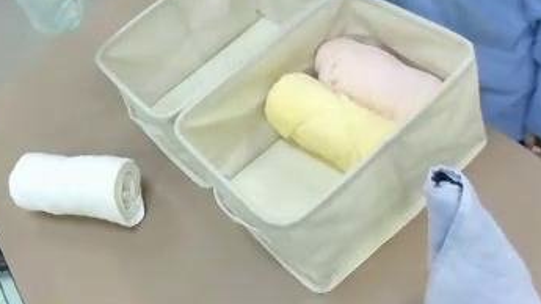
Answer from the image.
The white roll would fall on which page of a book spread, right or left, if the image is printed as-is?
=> left
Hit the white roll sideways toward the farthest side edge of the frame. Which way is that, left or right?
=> right
